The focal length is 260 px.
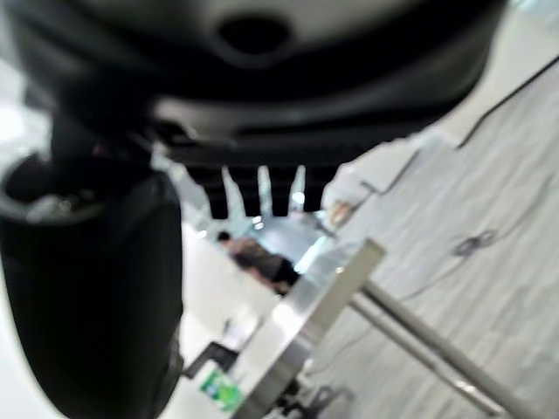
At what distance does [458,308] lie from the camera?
1199mm

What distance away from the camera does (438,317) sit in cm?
125.9

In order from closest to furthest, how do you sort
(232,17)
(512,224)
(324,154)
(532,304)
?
(232,17) → (324,154) → (532,304) → (512,224)

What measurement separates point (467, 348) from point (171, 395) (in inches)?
51.58

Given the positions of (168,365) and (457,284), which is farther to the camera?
(457,284)

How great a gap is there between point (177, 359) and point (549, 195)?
5.419ft

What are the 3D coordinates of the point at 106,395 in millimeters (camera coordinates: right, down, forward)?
(-40, 41, 61)

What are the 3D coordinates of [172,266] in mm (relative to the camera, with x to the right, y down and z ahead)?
(-28, 13, 69)

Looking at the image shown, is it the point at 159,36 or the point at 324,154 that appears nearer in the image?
the point at 159,36

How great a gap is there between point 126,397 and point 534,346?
1.201 meters

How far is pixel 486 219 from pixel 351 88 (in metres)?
1.748

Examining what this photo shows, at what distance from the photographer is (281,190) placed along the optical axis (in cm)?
16.5

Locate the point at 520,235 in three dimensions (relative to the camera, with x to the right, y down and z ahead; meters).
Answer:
(1.067, 0.073, 1.161)

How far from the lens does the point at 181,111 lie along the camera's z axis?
1.93 inches

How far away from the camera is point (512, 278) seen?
3.487ft

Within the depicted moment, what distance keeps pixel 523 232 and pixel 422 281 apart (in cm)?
53.0

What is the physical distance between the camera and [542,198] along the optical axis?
118.3cm

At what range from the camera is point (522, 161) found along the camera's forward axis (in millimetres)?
1463

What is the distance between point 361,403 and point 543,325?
865 millimetres

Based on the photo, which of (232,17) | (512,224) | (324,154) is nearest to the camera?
(232,17)

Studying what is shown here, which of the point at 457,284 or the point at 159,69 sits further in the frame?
the point at 457,284

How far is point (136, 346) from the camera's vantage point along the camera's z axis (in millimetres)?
63

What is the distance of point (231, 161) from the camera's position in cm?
6.8
